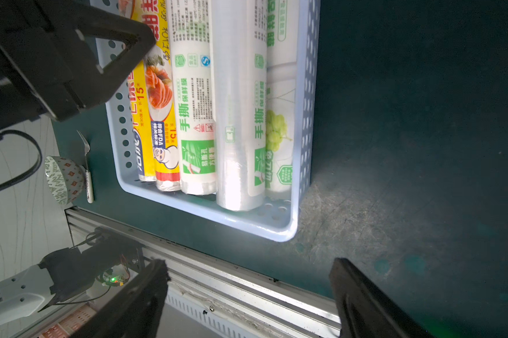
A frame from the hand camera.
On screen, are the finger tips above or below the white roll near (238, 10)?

below

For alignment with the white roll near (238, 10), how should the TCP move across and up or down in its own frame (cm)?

left by 0.9, up by 11.7

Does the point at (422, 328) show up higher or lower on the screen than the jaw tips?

lower

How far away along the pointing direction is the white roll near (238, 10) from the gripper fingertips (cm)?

11.2

